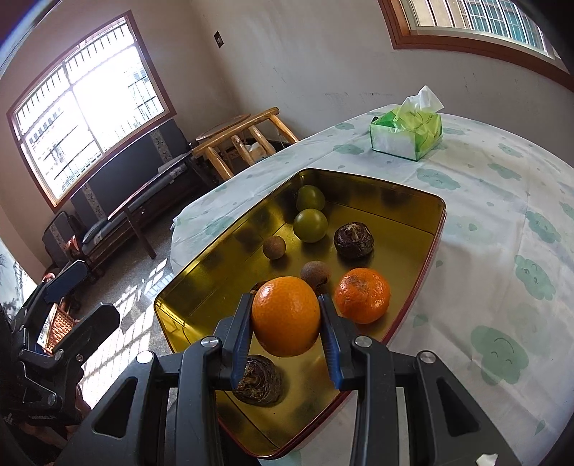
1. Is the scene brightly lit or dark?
Brightly lit
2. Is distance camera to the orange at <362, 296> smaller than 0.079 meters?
Nope
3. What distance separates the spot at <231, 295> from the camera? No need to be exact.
Approx. 0.22 meters
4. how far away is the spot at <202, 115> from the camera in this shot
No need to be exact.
Approx. 2.18 meters
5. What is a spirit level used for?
It is used to check whether a surface is perfectly horizontal or vertical.
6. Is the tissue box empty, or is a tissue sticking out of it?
A white tissue is sticking out of the top of the box.
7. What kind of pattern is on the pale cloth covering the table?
It has a pattern of greenish leaf-like shapes.
